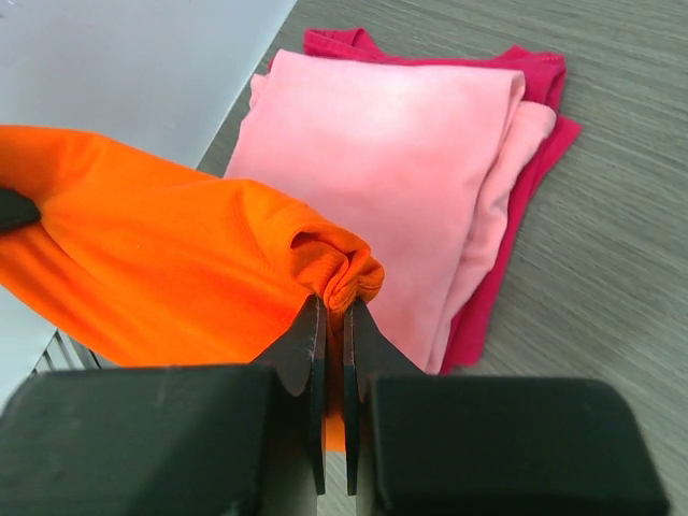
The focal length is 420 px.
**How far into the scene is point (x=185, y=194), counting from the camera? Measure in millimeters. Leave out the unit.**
180

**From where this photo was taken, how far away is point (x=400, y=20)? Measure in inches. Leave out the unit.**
13.0

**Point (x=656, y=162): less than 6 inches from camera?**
no

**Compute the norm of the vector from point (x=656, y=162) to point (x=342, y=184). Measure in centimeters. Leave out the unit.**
17.8

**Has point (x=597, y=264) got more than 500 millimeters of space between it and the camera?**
no

